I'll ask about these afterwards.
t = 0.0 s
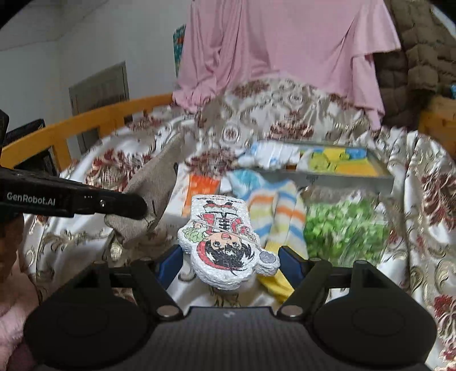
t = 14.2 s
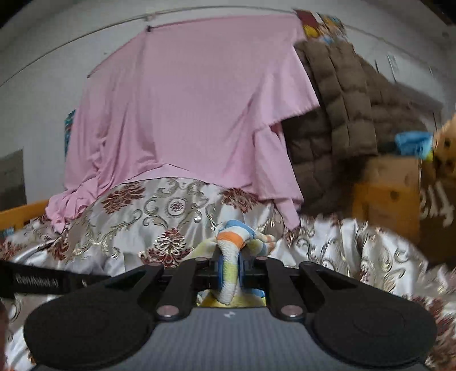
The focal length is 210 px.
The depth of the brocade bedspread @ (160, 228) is 20.2 inches.
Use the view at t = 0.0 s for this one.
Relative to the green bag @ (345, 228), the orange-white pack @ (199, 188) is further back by 4.4 inches.
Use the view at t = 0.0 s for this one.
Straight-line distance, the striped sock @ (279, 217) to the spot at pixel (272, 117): 21.1 inches.
